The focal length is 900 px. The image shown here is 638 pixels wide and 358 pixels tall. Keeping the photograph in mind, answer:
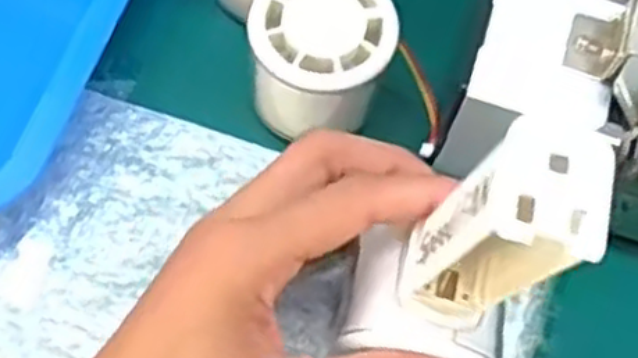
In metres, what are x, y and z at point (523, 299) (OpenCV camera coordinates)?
(0.081, 0.048, 0.368)

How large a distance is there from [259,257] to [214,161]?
0.353ft

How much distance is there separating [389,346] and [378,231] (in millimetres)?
43

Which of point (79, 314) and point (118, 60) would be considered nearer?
point (79, 314)

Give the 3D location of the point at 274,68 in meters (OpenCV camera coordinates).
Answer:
(-0.017, -0.042, 0.342)

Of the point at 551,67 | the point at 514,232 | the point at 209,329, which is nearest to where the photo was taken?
the point at 514,232

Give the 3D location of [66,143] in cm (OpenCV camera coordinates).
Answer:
(-10.6, -1.5, 37.4)

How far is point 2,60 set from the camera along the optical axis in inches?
18.31

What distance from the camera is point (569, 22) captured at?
0.329 m

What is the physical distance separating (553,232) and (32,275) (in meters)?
0.217

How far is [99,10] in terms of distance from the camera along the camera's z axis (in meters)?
0.370

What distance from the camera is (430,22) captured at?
0.404m

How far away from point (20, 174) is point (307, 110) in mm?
116

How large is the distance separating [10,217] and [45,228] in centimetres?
1.4

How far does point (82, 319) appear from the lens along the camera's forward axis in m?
0.349

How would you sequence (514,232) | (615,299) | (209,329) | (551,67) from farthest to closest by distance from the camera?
(615,299) > (551,67) > (209,329) > (514,232)

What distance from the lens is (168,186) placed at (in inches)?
14.73

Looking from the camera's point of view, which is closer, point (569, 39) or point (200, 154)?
point (569, 39)

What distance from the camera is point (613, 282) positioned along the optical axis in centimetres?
37.5

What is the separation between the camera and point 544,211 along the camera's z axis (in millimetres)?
216

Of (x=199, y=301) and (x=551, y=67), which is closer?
(x=199, y=301)

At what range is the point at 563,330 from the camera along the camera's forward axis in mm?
367

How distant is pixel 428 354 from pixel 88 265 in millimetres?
141
